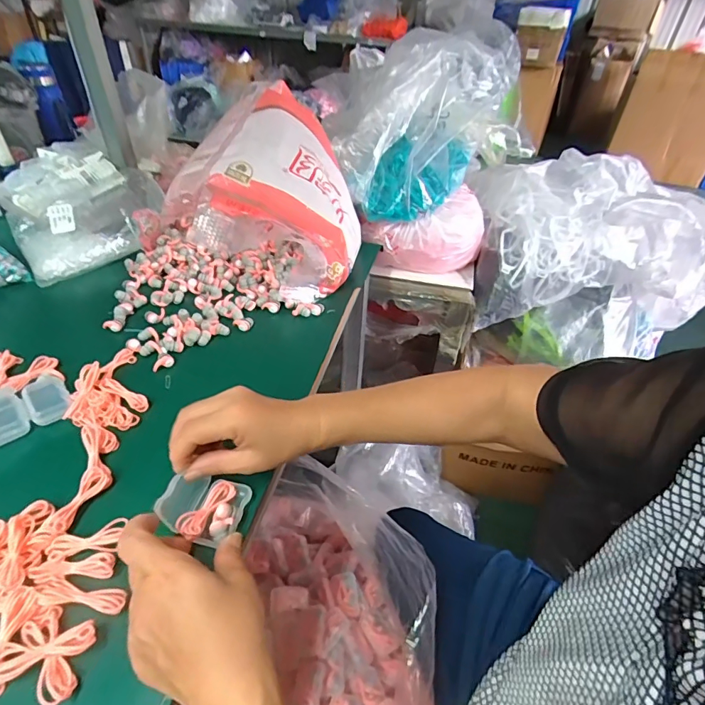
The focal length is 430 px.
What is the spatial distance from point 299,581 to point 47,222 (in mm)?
628

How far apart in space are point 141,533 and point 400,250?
2.006 ft

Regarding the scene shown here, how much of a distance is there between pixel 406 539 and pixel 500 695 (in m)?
0.193

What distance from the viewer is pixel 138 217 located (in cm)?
60.8

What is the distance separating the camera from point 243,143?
577 mm

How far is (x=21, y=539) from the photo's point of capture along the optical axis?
0.324 meters

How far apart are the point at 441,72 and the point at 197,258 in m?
0.524

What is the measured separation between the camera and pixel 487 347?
958mm

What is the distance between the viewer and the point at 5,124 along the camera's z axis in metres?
0.912

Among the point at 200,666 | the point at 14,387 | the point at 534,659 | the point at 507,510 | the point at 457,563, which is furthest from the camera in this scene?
the point at 507,510

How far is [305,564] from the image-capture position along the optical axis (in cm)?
64.8

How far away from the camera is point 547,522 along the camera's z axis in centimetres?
104.1

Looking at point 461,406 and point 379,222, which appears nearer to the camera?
point 461,406

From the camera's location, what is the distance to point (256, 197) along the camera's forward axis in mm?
571

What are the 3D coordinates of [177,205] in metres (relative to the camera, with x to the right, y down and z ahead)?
(-0.244, -0.206, 0.605)

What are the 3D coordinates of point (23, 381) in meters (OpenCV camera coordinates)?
(-0.346, 0.030, 0.456)

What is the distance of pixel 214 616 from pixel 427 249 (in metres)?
0.651

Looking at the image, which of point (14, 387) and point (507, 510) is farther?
point (507, 510)

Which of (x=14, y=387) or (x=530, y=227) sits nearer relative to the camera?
(x=14, y=387)

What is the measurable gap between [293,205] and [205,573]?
0.456 meters

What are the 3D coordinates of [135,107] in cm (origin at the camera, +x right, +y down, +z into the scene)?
(-37.9, -42.7, 75.7)

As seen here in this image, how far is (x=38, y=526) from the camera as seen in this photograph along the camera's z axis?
34.0 cm

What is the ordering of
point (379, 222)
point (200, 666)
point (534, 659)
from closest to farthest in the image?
point (200, 666), point (534, 659), point (379, 222)
